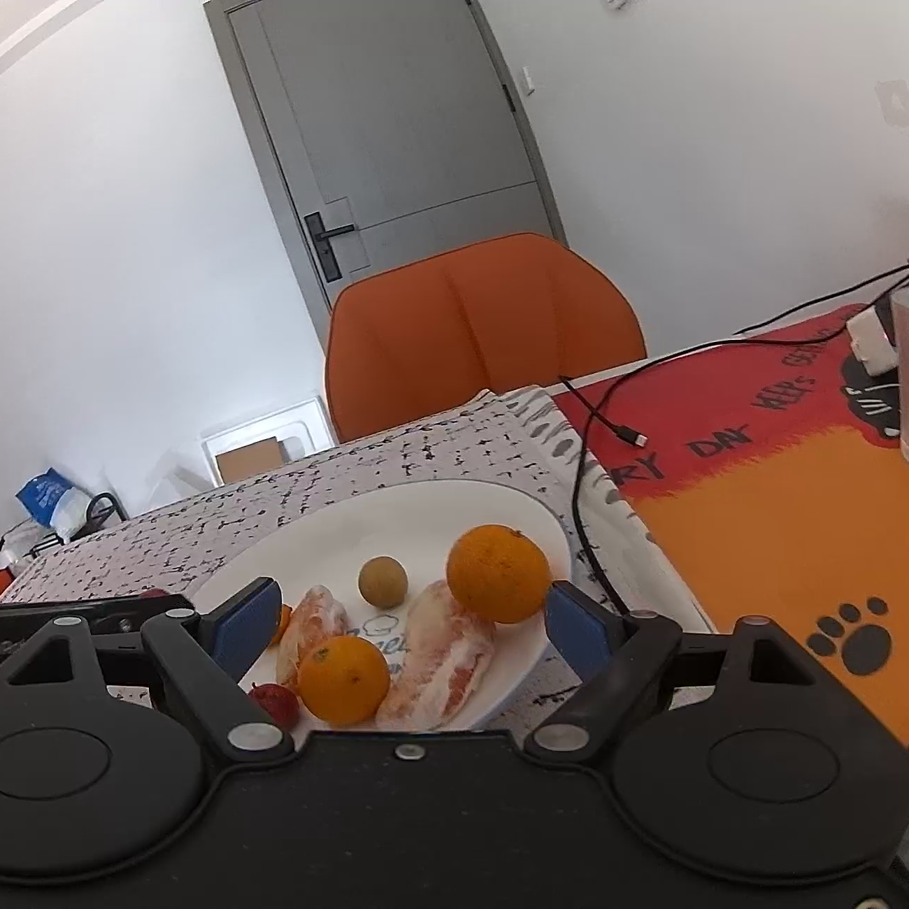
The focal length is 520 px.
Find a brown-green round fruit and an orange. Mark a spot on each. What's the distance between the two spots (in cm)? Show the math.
Brown-green round fruit: at (381, 582), depth ≈ 26.2 cm
Orange: at (498, 573), depth ≈ 19.3 cm
Difference in the image plane ≈ 5.2 cm
Depth difference = 26.2 - 19.3 = 6.9 cm
Distance = √(difference in the image plane² + depth difference²) = √(5.2² + 6.9²) = 8.6 cm
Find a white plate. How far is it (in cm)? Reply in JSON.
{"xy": [412, 522], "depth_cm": 30.1}
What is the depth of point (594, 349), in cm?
72.3
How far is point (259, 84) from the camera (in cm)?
134.4
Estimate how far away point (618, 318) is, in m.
0.707
